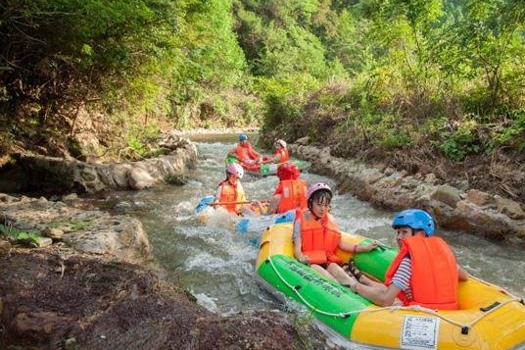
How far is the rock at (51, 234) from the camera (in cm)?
448.0
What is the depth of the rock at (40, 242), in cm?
418.4
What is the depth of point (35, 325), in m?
2.74
